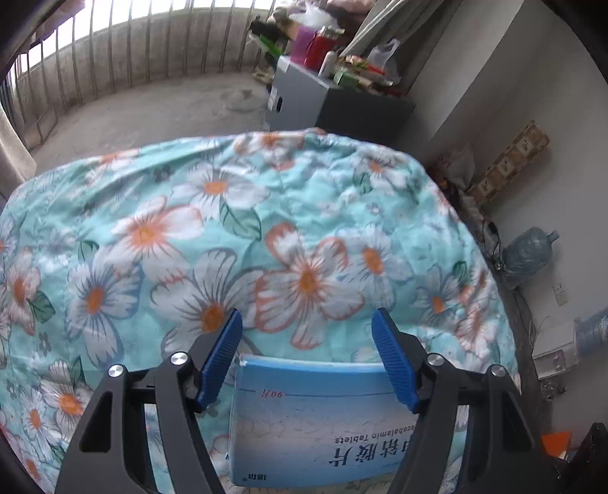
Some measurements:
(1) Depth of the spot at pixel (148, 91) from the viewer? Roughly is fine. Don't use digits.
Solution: forty-one inches
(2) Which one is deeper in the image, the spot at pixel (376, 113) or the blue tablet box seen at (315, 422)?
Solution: the spot at pixel (376, 113)
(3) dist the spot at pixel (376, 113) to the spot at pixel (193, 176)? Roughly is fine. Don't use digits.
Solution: thirty-six inches
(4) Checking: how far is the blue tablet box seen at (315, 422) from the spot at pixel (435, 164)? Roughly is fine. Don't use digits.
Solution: fifty-six inches
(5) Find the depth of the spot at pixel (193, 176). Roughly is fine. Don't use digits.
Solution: six inches
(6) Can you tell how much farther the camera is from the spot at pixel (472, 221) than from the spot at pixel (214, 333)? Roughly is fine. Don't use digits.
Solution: thirty-eight inches
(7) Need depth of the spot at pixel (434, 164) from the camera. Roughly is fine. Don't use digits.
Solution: forty-five inches
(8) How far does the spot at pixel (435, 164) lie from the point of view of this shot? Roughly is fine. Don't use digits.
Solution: forty-five inches
